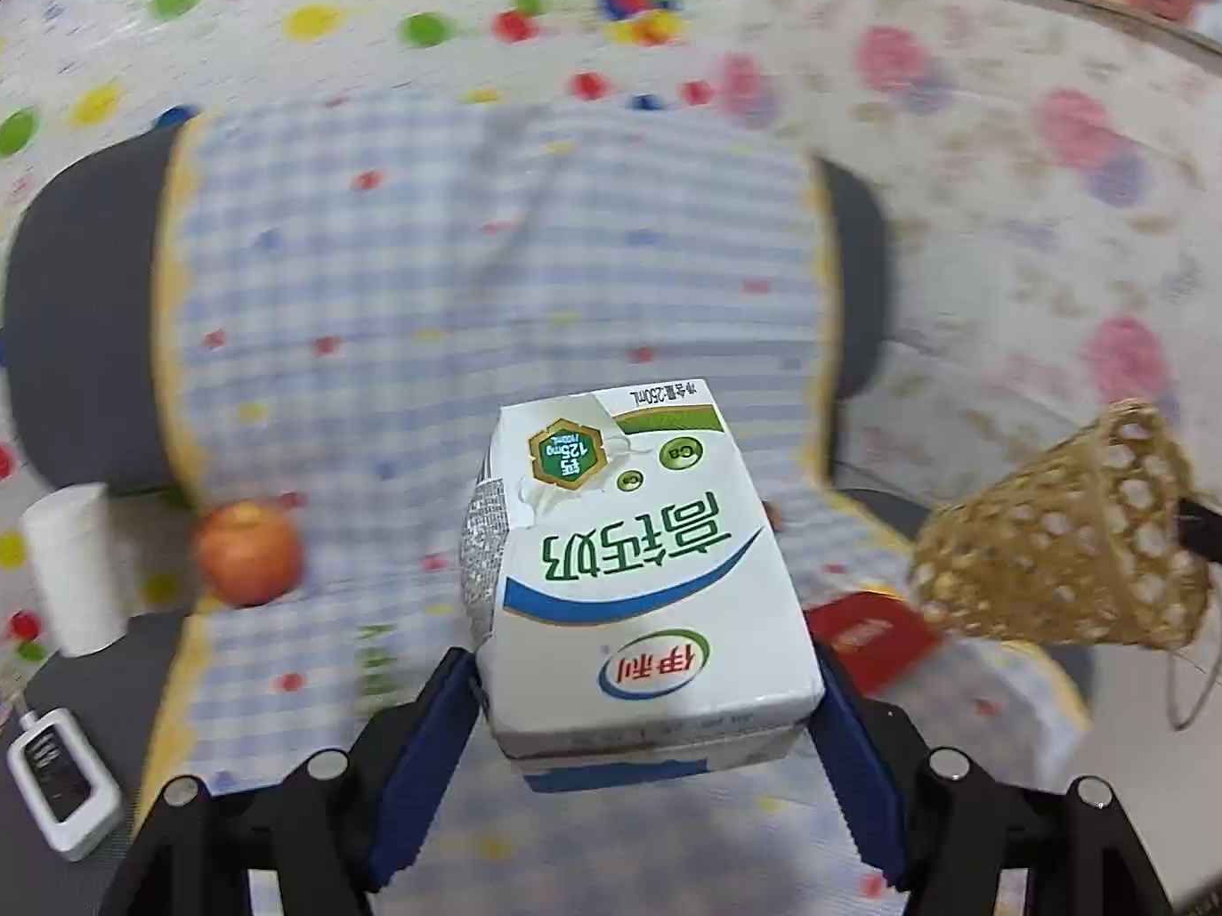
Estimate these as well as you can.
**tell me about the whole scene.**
a gripper with dark fingers is holding a white carton with green and blue markings over a dark seat covered by a blue and white checked cloth. around it are a round orange-red fruit, a white cylinder, a small white device with a dark screen, something red and a woven basket. the background has colourful dots and a pink floral pattern.

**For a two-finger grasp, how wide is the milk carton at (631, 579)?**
approximately 6.5 centimeters

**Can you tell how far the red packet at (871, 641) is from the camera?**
approximately 32.2 centimeters

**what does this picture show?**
it shows a gripper holding a carton above a chair draped in checked cloth, with a few small items lying around.

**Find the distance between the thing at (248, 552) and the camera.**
approximately 29.7 centimeters

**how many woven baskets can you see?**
there is one woven basket.

